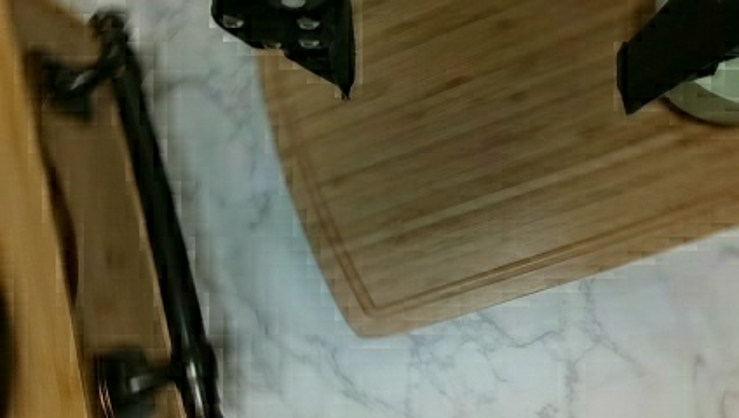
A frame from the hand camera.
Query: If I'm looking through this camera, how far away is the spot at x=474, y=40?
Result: I'd estimate 16.7 in.
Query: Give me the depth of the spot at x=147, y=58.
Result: It's 18.8 in away.
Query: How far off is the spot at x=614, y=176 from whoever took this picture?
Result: It's about 15.4 in away.
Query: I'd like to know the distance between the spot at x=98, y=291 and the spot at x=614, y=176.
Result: approx 14.2 in
